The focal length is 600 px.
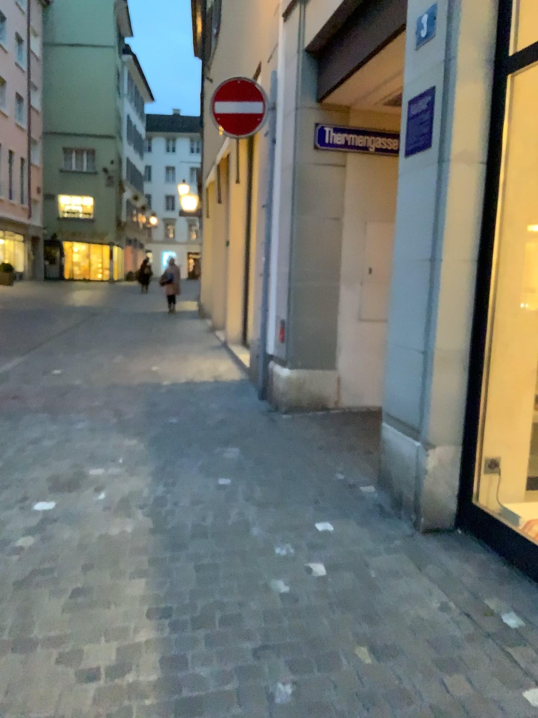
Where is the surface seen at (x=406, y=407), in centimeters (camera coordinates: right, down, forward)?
(72, 29, 312)

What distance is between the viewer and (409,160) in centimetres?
301

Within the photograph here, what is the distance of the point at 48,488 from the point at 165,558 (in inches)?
45.7

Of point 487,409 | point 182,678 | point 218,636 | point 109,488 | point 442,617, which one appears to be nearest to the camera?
point 182,678

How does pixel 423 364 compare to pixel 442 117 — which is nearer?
pixel 442 117

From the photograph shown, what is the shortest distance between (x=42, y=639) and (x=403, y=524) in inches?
69.4

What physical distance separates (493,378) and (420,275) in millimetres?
620

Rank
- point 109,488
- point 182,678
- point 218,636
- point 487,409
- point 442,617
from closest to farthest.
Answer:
1. point 182,678
2. point 218,636
3. point 442,617
4. point 487,409
5. point 109,488

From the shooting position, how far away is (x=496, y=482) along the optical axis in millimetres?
2969

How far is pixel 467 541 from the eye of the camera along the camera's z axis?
9.35 ft

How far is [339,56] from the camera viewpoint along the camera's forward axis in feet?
14.0

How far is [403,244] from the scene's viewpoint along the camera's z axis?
306 centimetres

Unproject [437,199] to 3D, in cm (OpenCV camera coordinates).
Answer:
(80, -72, 283)

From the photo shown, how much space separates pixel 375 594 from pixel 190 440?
2.28 metres

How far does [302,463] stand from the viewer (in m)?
3.98

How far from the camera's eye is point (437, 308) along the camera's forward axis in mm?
2828

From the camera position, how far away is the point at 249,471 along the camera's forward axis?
3.80 metres

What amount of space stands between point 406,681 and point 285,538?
3.45 feet

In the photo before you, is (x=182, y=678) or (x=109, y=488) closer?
(x=182, y=678)

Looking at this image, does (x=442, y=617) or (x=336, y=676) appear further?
(x=442, y=617)

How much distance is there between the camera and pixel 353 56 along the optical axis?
4.10 metres

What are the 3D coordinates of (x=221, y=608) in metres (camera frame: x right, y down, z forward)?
(-0.17, 0.97, 2.26)

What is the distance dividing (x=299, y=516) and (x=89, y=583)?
113 cm
